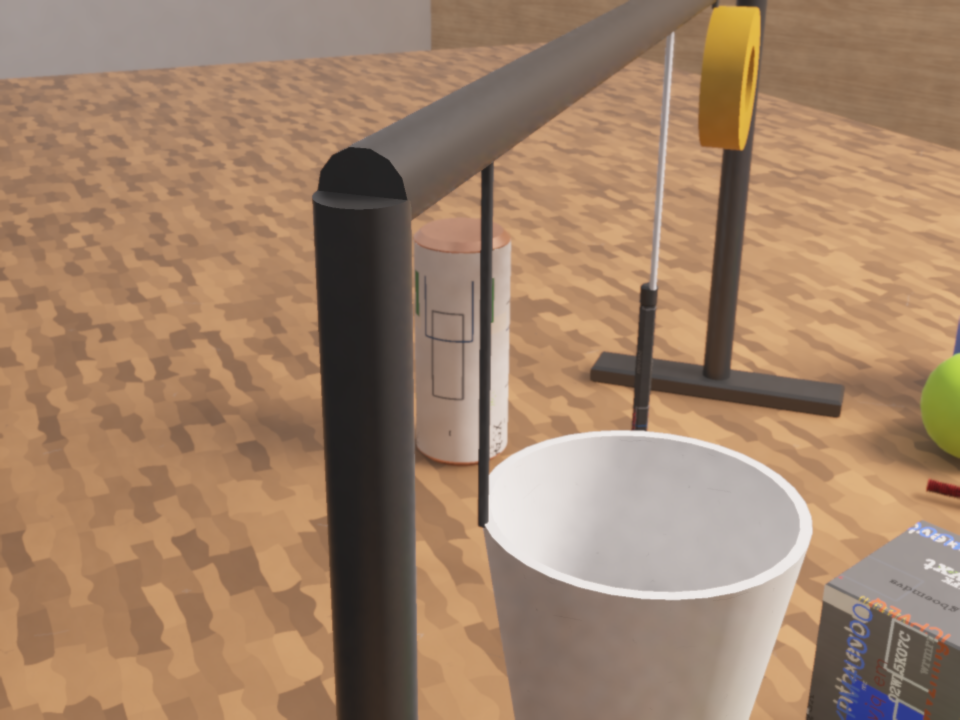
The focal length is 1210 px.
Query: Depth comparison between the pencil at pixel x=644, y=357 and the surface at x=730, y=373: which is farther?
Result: surface at x=730, y=373
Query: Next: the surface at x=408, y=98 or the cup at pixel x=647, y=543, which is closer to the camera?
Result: cup at pixel x=647, y=543
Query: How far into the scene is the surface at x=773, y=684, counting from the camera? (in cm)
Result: 51.8
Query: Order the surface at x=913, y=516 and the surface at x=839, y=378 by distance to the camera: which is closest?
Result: surface at x=913, y=516
